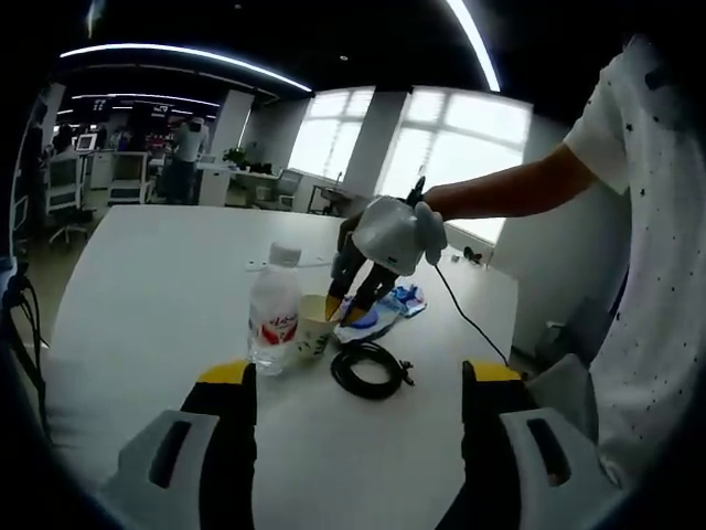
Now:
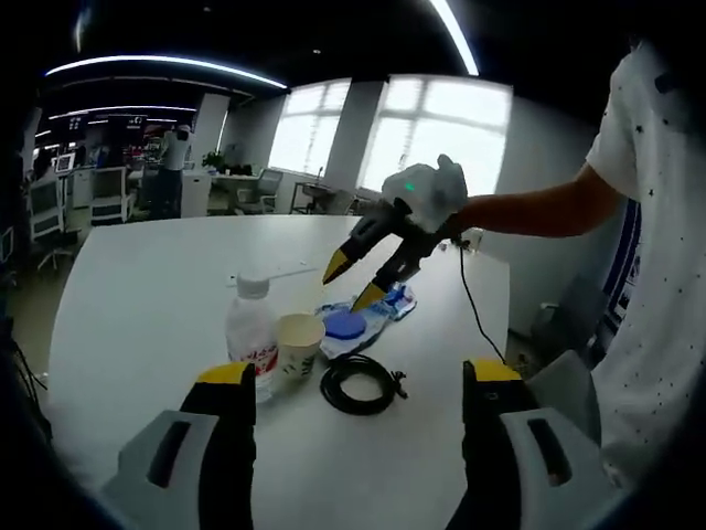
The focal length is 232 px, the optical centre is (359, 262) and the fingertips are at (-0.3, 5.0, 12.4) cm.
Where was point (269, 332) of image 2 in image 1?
[293, 303]
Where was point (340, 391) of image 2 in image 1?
[350, 373]
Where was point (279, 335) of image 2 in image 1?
[301, 309]
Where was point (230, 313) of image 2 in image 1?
[256, 281]
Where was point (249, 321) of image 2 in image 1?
[277, 289]
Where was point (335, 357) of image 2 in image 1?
[348, 341]
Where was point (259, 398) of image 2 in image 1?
[272, 370]
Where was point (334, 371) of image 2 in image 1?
[345, 355]
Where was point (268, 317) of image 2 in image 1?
[295, 288]
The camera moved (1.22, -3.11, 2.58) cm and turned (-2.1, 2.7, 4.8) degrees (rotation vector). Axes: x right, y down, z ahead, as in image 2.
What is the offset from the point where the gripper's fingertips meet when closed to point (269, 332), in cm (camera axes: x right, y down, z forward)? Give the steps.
Same point in image 1: (293, 303)
Lens distortion: too large to triangulate
Depth ≈ 21.6 cm
Right of the camera ≈ -9.1 cm
Down from the camera ≈ 7.2 cm
Offset = (right, down, depth) - fingertips = (-9.1, 7.2, 21.6) - (-0.3, 5.0, 12.4) = (-8.8, 2.2, 9.2) cm
Between the fingers? no
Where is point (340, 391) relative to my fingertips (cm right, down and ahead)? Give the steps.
Same point in image 1: (350, 373)
Lens distortion: too large to triangulate
Depth ≈ 28.6 cm
Right of the camera ≈ -2.6 cm
Down from the camera ≈ 17.9 cm
Offset = (right, down, depth) - fingertips = (-2.6, 17.9, 28.6) - (-0.3, 5.0, 12.4) = (-2.3, 12.9, 16.2) cm
Between the fingers? no
